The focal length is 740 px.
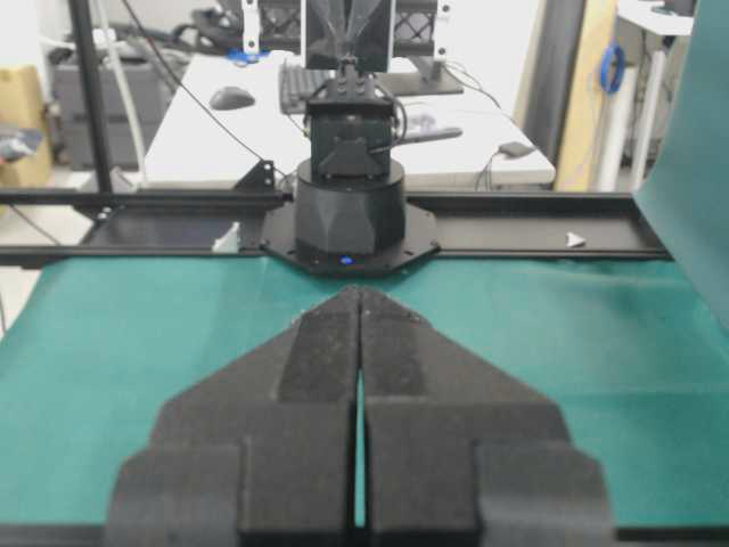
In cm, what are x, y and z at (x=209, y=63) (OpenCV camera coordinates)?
(-33.6, -49.2, 164.5)

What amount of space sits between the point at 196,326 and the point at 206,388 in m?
0.603

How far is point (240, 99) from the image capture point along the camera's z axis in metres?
1.351

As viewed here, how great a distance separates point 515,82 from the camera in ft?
7.278

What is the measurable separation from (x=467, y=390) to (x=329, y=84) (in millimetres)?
672

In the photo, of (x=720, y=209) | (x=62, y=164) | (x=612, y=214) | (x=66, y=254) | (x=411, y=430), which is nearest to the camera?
(x=411, y=430)

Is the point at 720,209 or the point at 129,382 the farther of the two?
the point at 720,209

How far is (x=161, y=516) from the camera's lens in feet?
0.257

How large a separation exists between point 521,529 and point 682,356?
0.644 m

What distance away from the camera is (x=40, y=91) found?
10.196 ft

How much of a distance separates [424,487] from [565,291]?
0.707m

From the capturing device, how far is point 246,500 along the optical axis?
78mm

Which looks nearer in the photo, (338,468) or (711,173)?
(338,468)

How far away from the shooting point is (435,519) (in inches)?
3.09

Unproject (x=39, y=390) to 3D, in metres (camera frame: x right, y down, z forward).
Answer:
(-0.259, 0.085, 0.598)

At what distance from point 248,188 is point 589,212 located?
0.437 meters

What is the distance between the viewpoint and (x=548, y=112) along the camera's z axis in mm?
2202

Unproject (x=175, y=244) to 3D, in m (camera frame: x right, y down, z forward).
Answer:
(-0.206, -0.045, 0.830)

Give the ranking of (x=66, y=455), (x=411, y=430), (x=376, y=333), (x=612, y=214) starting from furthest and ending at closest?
(x=612, y=214)
(x=66, y=455)
(x=376, y=333)
(x=411, y=430)

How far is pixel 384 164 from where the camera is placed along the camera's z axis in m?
0.757

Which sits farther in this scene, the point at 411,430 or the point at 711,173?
the point at 711,173

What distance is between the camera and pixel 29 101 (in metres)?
2.993

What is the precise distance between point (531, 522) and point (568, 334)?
2.084 ft
